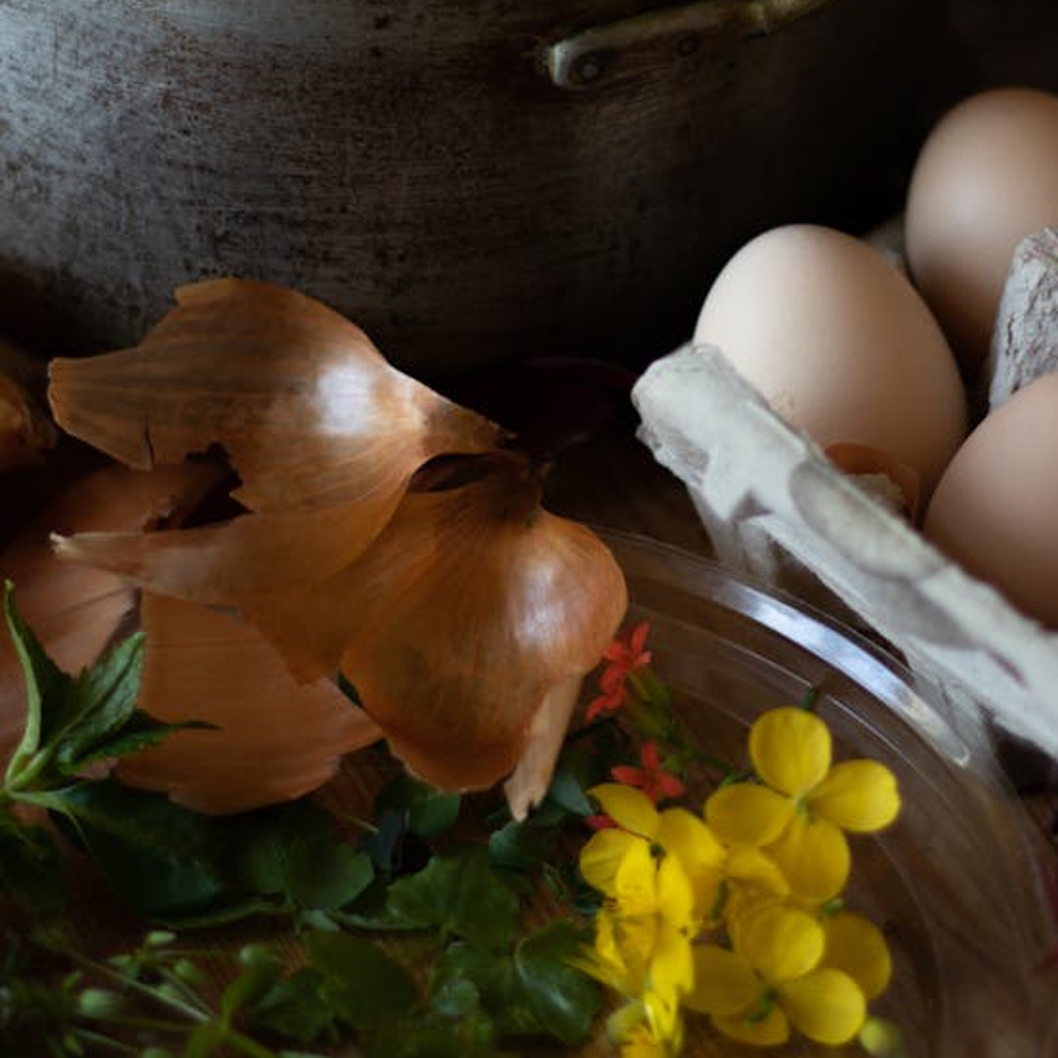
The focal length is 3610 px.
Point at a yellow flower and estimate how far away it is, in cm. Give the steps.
Location: (804, 803)
Edge pixels: (762, 713), (843, 888)
Size in the image = sqrt((843 - 762)^2 + (888 - 713)^2) = 193 px
Actual size: about 3.1 cm
Distance from the camera = focal length * actual size / size in the image = 3610 * 3.1 / 193 = 58.0 cm
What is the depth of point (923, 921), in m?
0.59
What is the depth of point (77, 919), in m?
0.60
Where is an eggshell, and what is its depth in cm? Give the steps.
Location: (841, 348)
Edge pixels: (736, 254), (953, 449)
Size in the image = sqrt((953 - 736)^2 + (449 - 254)^2) = 292 px
Actual size: about 5.0 cm
Distance from the camera = focal length * actual size / size in the image = 3610 * 5.0 / 292 = 61.8 cm
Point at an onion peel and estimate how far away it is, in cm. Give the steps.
Location: (270, 436)
Edge pixels: (58, 423), (497, 440)
Size in the image = sqrt((497 - 58)^2 + (440 - 423)^2) = 439 px
Actual size: about 7.4 cm
Distance from the camera = focal length * actual size / size in the image = 3610 * 7.4 / 439 = 60.9 cm
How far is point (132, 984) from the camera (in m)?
0.58
